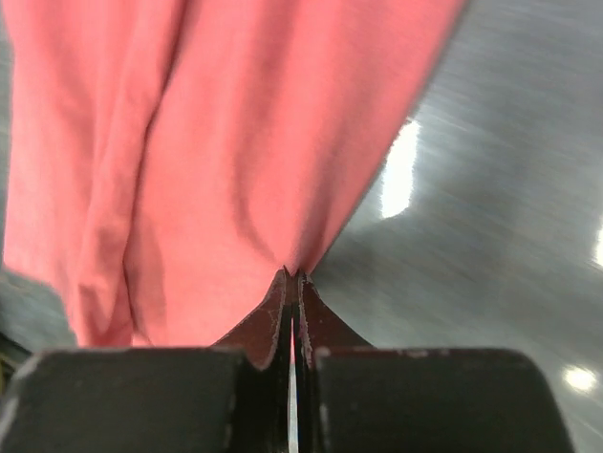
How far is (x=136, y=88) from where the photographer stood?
0.16 metres

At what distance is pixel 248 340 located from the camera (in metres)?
0.08

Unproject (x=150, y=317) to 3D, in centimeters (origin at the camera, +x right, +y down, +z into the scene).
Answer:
(-8.0, 4.8, 19.7)

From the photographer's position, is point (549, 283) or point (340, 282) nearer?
point (549, 283)

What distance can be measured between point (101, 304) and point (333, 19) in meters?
0.18

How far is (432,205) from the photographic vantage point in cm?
12.0

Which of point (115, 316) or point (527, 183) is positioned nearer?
point (527, 183)

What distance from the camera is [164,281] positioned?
185 millimetres

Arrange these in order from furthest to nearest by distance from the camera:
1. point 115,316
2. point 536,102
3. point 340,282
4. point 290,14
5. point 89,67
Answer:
1. point 115,316
2. point 89,67
3. point 340,282
4. point 290,14
5. point 536,102

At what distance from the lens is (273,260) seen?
0.480 feet

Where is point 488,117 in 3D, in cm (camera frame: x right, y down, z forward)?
(5.3, -3.1, 10.6)

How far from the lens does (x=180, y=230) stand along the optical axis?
170mm

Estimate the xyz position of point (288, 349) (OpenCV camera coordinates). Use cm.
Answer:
(-0.3, 2.5, 7.6)

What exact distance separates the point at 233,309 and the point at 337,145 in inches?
3.34

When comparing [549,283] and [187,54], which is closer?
[549,283]

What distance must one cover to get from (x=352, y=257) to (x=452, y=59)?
0.236ft

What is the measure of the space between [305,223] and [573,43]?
0.09 meters

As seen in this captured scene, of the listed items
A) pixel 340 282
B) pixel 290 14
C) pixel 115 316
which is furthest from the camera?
pixel 115 316

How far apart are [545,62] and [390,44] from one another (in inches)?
1.62

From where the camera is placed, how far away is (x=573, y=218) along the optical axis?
102 millimetres

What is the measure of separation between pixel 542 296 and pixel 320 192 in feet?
0.25

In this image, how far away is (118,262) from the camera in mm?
193

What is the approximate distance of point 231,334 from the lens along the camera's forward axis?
8.7 cm
